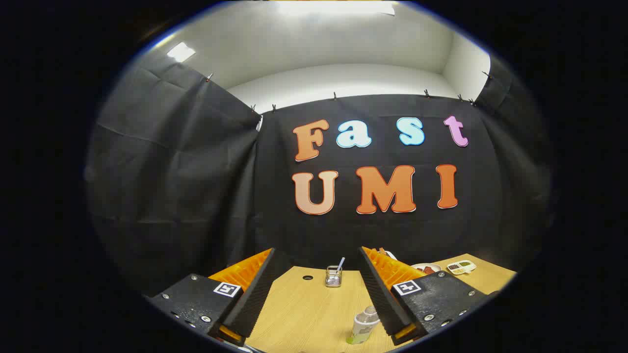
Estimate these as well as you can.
Which lies at the greater depth: the spot at pixel (356, 121) or the spot at pixel (427, 248)?
A: the spot at pixel (427, 248)
B: the spot at pixel (356, 121)
Answer: B
Estimate how far the spot at pixel (341, 155) lies from the spot at pixel (338, 271) in the physical scene.
A: 736 millimetres
B: 283 millimetres
C: 456 millimetres
D: 1186 millimetres
Answer: A
Is it the spot at pixel (293, 145) or the spot at pixel (378, 73) that's closer to the camera?
A: the spot at pixel (378, 73)
B: the spot at pixel (293, 145)
Answer: B
The spot at pixel (227, 242) is how far from the camera?
A: 3062 millimetres
B: 755 millimetres
C: 1521 millimetres
D: 6166 millimetres
Answer: B
Give me the depth of the spot at pixel (341, 155).
A: 621 millimetres
B: 961 millimetres
Answer: B
How far are the spot at pixel (227, 242) and the spot at pixel (356, 121) from each other?
A: 2025 millimetres
B: 1195 millimetres
C: 3430 millimetres
Answer: B
Depth to the spot at pixel (338, 271), please.
A: 406 millimetres
B: 272 millimetres
C: 608 millimetres
D: 910 millimetres
Answer: C
Estimate, in the real 3D scene, the distance from the spot at pixel (293, 145) to the spot at pixel (378, 73).
A: 1003 millimetres
B: 1767 millimetres
C: 3111 millimetres
Answer: B
